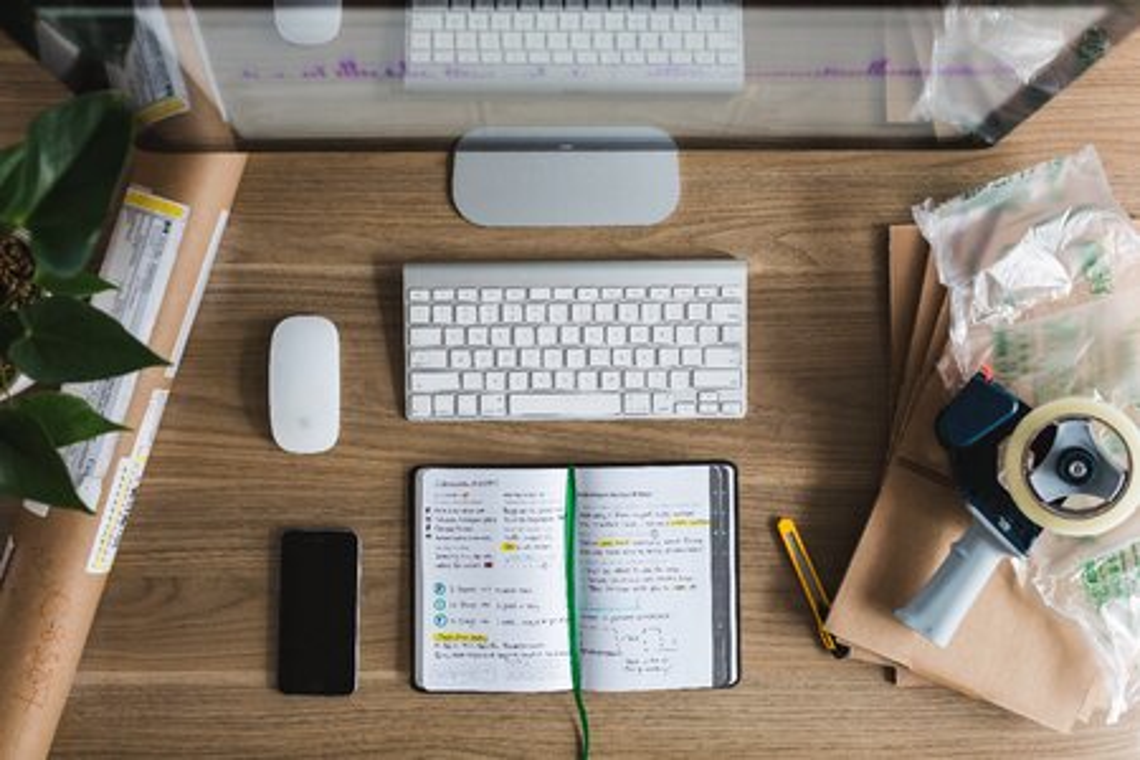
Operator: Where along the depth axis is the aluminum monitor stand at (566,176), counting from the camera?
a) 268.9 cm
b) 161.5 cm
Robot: b
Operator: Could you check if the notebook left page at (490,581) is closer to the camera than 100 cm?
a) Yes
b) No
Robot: b
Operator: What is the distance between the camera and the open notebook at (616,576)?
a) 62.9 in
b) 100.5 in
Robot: a
